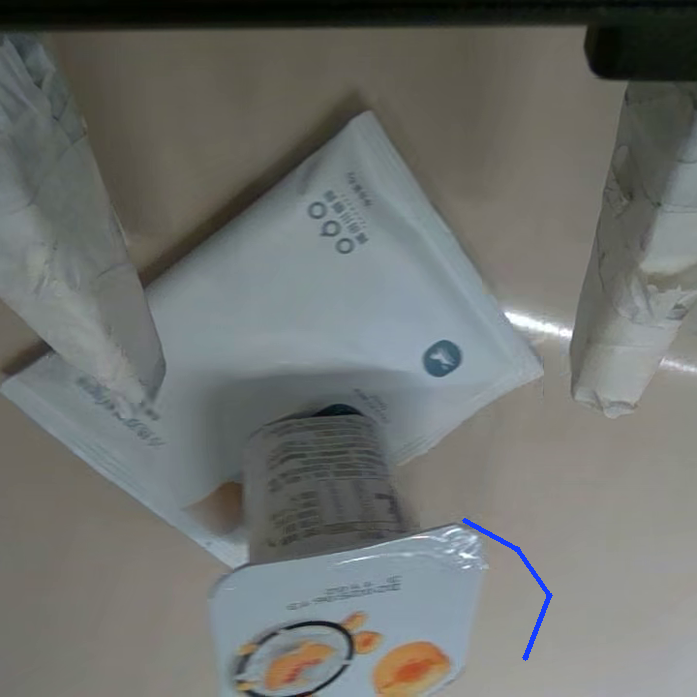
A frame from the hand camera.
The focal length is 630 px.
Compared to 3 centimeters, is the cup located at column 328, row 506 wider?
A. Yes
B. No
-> A.
